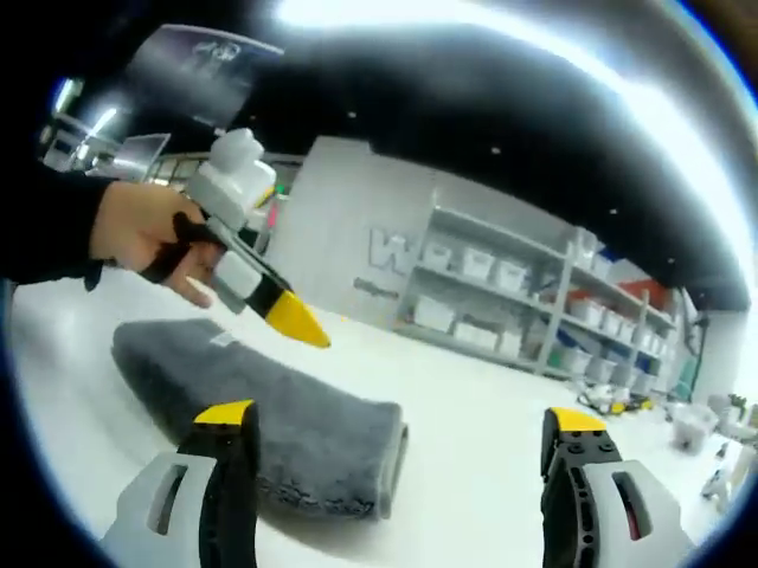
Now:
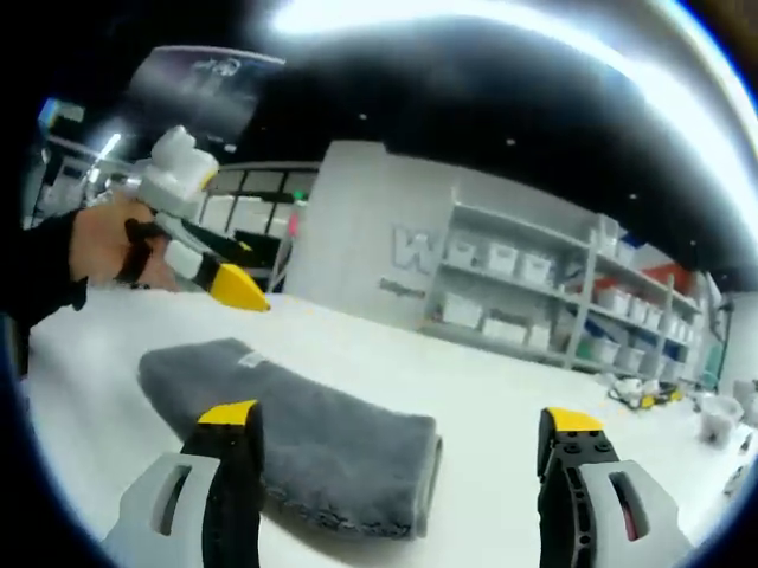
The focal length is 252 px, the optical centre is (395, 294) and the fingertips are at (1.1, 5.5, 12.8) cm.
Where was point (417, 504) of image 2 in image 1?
[381, 482]
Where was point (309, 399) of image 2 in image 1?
[278, 381]
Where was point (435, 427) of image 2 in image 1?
[401, 415]
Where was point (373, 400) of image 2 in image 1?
[342, 387]
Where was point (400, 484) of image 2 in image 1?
[365, 463]
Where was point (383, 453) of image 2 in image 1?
[349, 435]
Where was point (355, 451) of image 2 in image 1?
[321, 431]
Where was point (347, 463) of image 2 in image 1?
[312, 442]
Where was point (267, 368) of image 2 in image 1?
[237, 348]
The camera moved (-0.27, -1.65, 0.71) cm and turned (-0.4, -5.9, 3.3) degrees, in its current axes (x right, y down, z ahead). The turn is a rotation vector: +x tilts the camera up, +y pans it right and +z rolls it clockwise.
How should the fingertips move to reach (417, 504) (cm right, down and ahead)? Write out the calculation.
Match in image 1: (381, 482)
Lens distortion: too large to triangulate
Depth by eye ~ 11.1 cm
Right of the camera ~ 1.3 cm
Down from the camera ~ 12.6 cm
Offset = (right, down, depth) - fingertips = (1.3, 12.6, 11.1) - (1.1, 5.5, 12.8) = (0.2, 7.1, -1.7) cm
Would the fingertips close on that exact spot? no
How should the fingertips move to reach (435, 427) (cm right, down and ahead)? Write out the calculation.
Match in image 1: (401, 415)
Lens distortion: too large to triangulate
Depth by eye ~ 23.7 cm
Right of the camera ~ 4.2 cm
Down from the camera ~ 14.1 cm
Offset = (right, down, depth) - fingertips = (4.2, 14.1, 23.7) - (1.1, 5.5, 12.8) = (3.1, 8.6, 10.9) cm
Would the fingertips close on that exact spot? no
